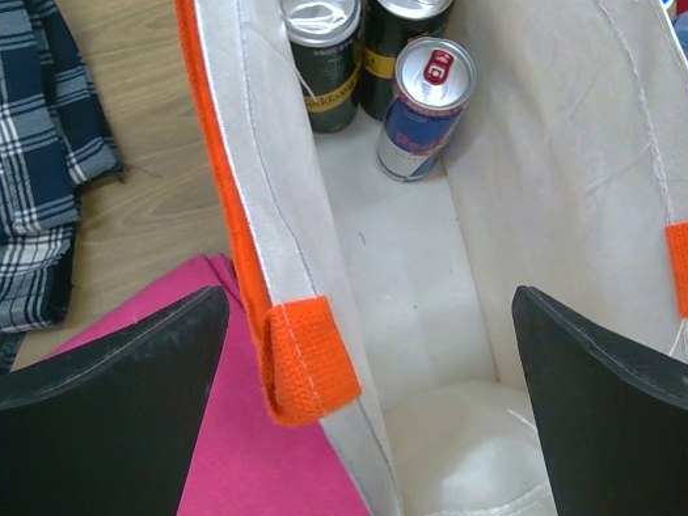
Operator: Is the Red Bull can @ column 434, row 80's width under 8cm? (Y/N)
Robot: Y.
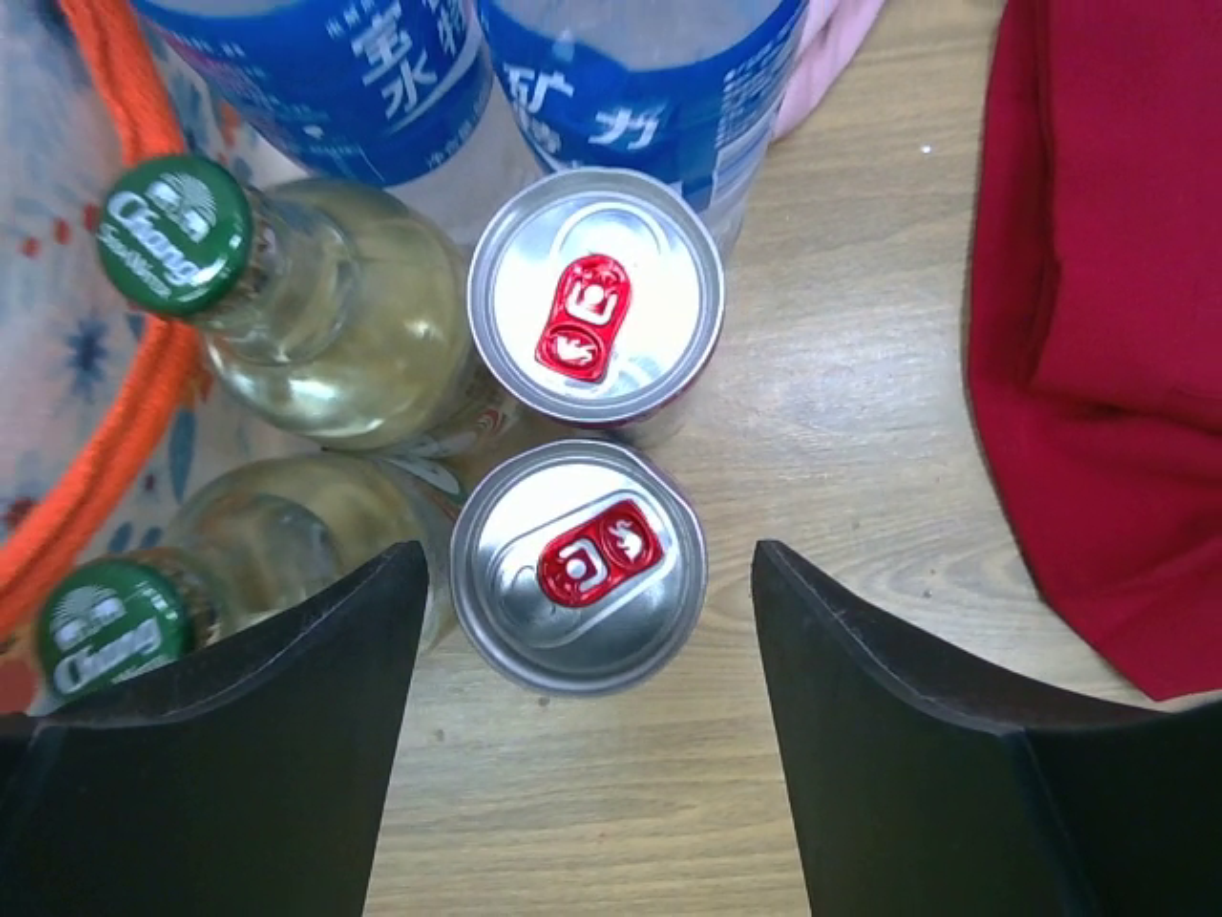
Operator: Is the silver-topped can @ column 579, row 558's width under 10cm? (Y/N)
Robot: Y.
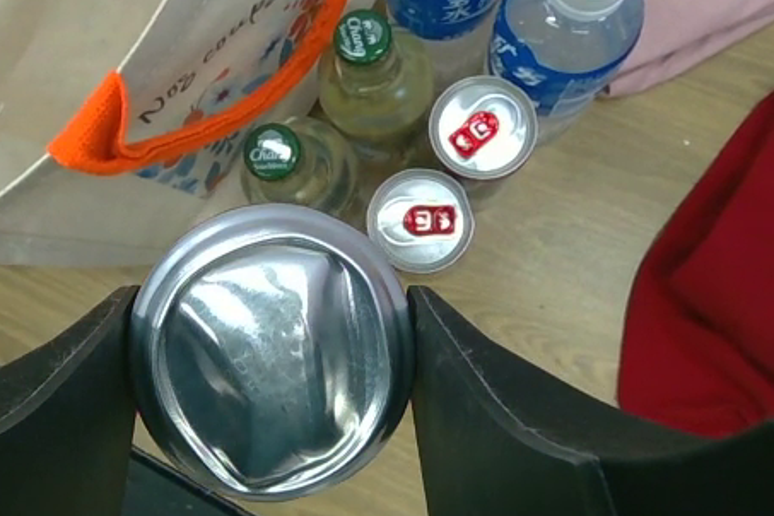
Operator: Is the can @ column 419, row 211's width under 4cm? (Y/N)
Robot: N.
